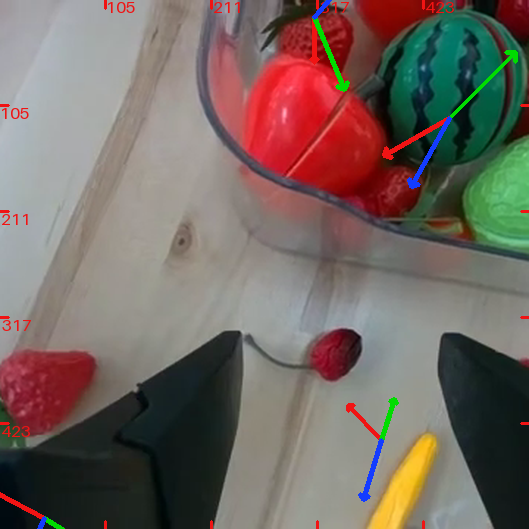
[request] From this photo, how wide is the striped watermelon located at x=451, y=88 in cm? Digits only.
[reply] 5.6
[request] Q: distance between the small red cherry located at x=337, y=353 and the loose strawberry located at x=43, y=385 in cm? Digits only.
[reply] 11.0
